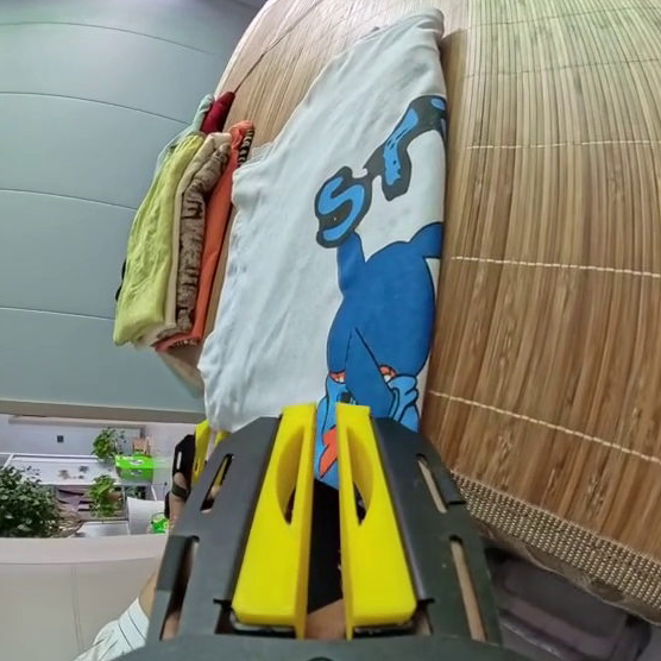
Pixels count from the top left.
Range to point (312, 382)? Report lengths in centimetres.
22.4
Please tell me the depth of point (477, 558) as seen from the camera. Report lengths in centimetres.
5.7
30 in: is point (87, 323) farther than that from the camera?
Yes.
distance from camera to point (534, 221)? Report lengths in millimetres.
139
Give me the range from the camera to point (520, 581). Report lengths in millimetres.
429
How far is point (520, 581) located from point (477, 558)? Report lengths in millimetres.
631
